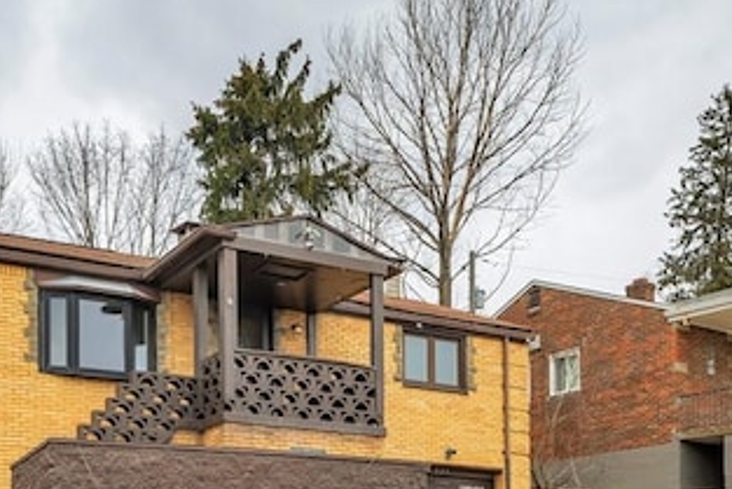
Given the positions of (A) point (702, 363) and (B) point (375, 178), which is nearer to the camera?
(A) point (702, 363)

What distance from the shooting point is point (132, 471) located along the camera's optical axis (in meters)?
13.5

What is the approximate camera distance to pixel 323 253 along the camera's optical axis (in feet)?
59.9

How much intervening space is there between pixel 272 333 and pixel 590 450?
10725 mm

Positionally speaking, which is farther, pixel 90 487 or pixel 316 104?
pixel 316 104

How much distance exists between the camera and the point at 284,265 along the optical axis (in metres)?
18.3

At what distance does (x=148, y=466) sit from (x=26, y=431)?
365 centimetres

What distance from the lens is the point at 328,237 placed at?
18.9 meters

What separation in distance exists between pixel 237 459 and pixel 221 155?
67.1 feet

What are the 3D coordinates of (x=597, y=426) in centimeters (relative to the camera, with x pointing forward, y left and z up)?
(2723, -546, -432)

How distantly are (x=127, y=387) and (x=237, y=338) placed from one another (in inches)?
95.6

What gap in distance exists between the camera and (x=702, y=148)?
47.6m

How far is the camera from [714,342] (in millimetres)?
26908

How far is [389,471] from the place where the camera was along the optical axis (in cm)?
1594

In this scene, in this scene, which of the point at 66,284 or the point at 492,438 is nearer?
the point at 66,284

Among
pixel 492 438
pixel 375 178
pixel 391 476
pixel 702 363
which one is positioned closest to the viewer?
pixel 391 476

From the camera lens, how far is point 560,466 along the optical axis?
91.0 ft

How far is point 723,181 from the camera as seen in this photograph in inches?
1841

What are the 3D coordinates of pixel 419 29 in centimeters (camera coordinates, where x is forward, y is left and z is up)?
(2982, -136, 551)

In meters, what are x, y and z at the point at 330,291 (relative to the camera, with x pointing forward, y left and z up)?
(19.62, 0.61, -0.81)

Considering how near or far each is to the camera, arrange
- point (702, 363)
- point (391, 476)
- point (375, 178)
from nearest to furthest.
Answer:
point (391, 476) → point (702, 363) → point (375, 178)

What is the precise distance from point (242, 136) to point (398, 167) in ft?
18.7

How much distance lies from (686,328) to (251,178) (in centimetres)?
1347
